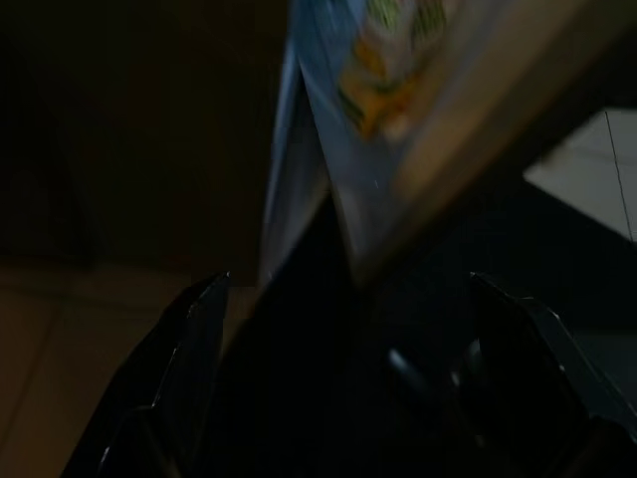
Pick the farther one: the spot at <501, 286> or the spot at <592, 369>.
The spot at <501, 286>
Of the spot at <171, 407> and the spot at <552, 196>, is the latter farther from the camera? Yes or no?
Yes
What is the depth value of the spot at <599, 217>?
Roughly 0.980 meters
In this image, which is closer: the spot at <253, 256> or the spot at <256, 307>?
The spot at <253, 256>
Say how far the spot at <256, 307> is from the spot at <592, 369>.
Roughly 0.684 meters
